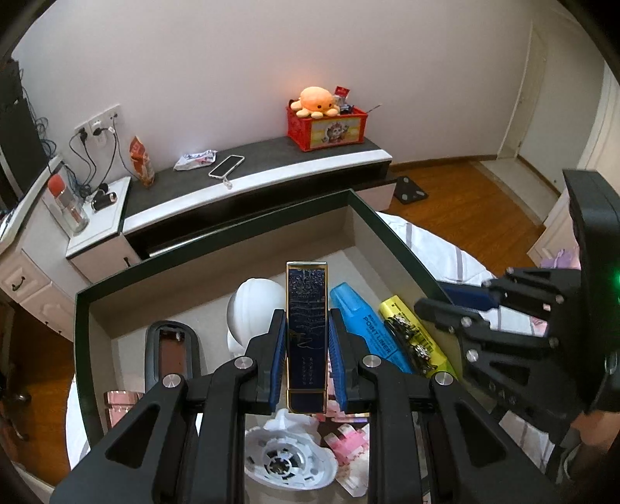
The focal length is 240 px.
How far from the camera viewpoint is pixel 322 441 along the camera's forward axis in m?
0.118

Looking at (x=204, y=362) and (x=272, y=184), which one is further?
(x=272, y=184)

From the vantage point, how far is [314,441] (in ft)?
0.356

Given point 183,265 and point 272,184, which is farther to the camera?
point 272,184

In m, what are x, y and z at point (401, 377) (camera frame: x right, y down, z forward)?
(0.031, 0.039, 0.065)

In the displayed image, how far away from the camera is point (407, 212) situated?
52.67 inches

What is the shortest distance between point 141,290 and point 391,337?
8.41 inches

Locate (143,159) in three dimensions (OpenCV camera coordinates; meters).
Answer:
(-0.661, -0.394, 0.760)

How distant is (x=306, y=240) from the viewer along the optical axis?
22.9 cm

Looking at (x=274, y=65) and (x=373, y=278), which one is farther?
(x=274, y=65)

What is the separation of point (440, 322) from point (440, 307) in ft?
0.034

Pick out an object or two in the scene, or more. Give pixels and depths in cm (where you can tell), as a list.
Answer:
- blue highlighter [364, 329]: 17.4 cm
- phone [227, 166]: 89.5 cm
- yellow highlighter [419, 333]: 16.9 cm
- black case [170, 357]: 14.6 cm
- open storage box [80, 349]
- orange plush octopus [315, 100]: 81.8 cm

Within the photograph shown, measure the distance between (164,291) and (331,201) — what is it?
172 millimetres

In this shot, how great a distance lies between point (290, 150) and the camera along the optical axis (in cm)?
98.3

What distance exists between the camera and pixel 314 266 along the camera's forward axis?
11.3 cm

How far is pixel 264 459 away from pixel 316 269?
0.379ft

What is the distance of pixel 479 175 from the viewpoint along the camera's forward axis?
175.9 cm

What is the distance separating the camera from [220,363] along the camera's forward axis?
0.169 metres
